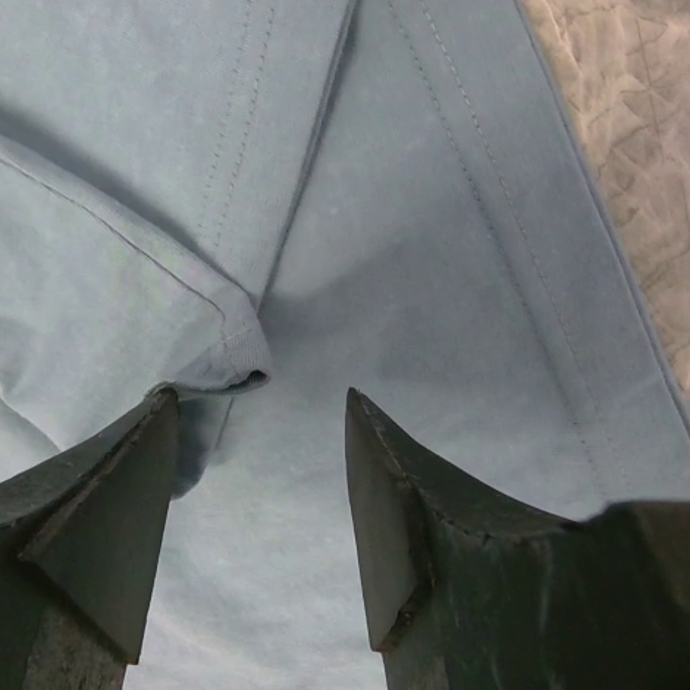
**So if I just push forward from here, do I pass within 0.03 metres of the cloth at (81, 197)? True or false?**
false

**Distance the end effector must still advance to draw level with the cloth at (81, 197)? Measure in m.**
0.057

